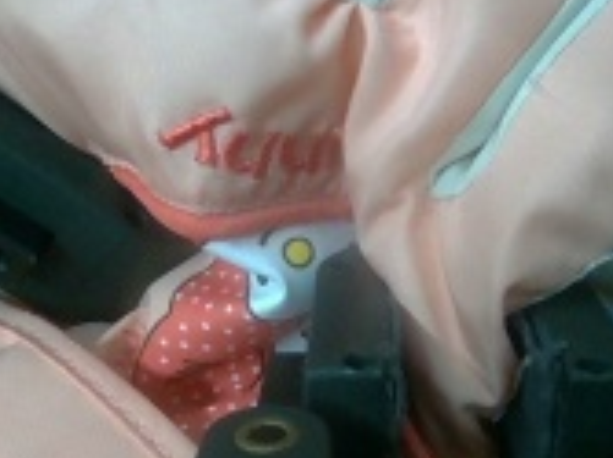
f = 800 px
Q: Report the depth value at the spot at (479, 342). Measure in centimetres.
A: 8.5
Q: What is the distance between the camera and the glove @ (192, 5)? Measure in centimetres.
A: 10.4
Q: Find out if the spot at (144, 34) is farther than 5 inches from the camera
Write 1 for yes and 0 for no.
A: 0
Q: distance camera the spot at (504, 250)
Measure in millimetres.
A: 81
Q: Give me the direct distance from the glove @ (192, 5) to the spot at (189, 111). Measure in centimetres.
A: 1.3
